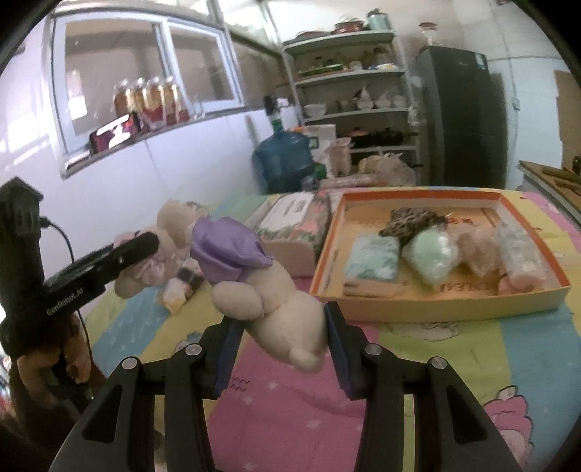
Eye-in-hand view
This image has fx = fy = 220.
Input: Locate a small packet and estimate the distance from the camera (millimetres).
Output: <174, 294>, 256 mm
Input: How far is pixel <269, 56> to the orange-rimmed tray at <454, 309> (millimetres)?
Output: about 2352 mm
Input: Report the point-to-point distance between pixel <187, 318> and pixel <357, 129>. Measure in millimetres.
Output: about 2084 mm
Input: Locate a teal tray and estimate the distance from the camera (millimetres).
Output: I don't see a teal tray.
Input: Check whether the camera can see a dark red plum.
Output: nope
